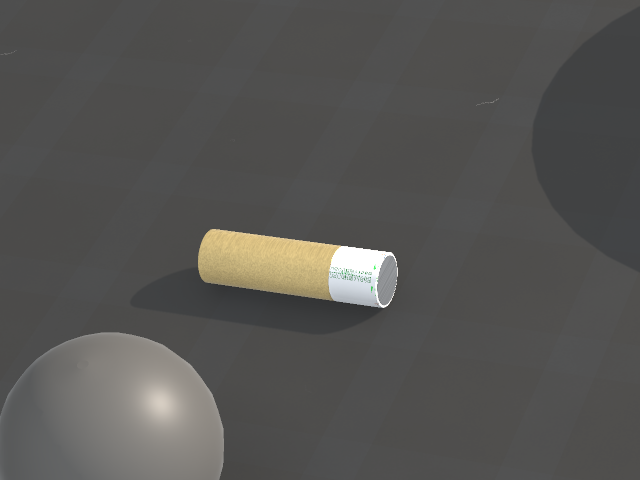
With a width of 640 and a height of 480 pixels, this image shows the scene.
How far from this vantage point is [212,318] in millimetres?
733

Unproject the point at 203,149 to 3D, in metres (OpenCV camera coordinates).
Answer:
(-0.043, -0.033, 0.805)

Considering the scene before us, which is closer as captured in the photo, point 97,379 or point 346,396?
point 97,379

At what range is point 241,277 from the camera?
73.1 cm

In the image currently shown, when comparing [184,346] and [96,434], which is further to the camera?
[184,346]

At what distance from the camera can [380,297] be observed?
2.343ft

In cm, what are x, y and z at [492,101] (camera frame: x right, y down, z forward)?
(6.2, -5.0, 79.7)

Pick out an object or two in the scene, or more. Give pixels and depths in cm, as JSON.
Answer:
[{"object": "battery", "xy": [298, 267], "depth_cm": 72.1}]

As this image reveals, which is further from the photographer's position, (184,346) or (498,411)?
(184,346)

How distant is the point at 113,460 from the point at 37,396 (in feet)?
0.10

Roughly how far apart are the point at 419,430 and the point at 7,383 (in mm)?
143

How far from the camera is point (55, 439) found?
2.020 ft

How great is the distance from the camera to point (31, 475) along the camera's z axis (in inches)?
24.41

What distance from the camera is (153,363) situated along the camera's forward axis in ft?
2.06

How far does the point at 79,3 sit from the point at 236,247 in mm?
205

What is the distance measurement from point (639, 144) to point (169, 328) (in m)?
0.17

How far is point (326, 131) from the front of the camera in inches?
31.52

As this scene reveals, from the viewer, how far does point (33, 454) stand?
0.62 meters
